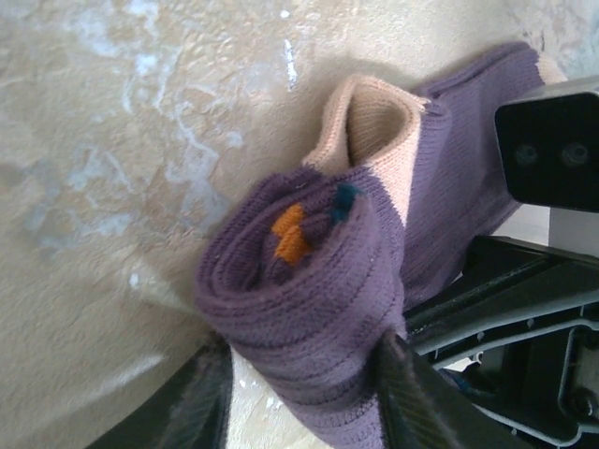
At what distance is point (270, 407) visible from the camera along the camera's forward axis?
114mm

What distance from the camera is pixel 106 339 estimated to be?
7.8 centimetres

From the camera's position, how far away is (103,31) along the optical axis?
0.221ft

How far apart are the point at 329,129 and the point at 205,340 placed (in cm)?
6.4

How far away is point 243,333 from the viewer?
7.3 cm

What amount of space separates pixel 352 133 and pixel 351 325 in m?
0.052

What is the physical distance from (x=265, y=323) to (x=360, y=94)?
0.066 meters

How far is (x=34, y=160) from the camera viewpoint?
0.211ft

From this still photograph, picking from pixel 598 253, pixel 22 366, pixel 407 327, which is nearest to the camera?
pixel 22 366

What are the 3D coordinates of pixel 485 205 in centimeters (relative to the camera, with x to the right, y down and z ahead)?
(8.5, -0.8, 16.2)

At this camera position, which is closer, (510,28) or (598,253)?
(598,253)

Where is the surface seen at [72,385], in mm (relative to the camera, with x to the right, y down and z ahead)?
(-46, 34, 75)

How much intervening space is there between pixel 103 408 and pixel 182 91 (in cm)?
7.2

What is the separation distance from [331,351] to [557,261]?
3.96 inches

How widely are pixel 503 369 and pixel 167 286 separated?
0.121m

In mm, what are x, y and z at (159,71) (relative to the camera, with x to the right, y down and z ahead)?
(-28, -31, 75)

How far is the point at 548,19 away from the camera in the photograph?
0.200m

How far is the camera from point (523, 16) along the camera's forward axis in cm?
18.0

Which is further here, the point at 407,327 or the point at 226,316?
the point at 407,327

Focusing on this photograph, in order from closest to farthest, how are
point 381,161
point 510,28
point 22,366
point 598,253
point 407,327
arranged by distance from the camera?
point 22,366 < point 381,161 < point 407,327 < point 598,253 < point 510,28

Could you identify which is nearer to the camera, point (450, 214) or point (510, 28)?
point (450, 214)

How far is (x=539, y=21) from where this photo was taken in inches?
7.62

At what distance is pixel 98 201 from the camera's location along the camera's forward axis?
0.072 m
